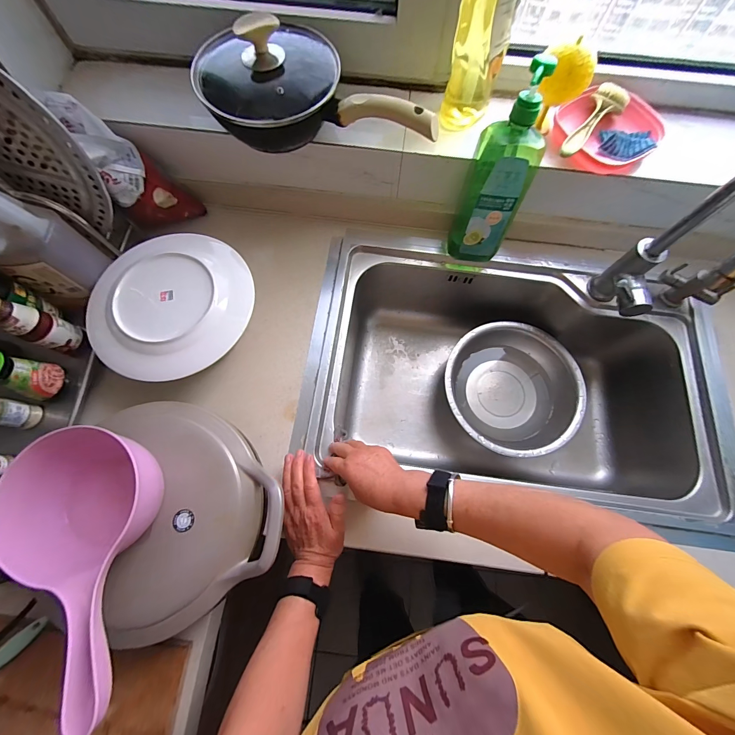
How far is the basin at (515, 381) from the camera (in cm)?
69.2
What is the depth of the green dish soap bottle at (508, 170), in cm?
50.0
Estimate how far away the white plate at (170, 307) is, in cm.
49.9
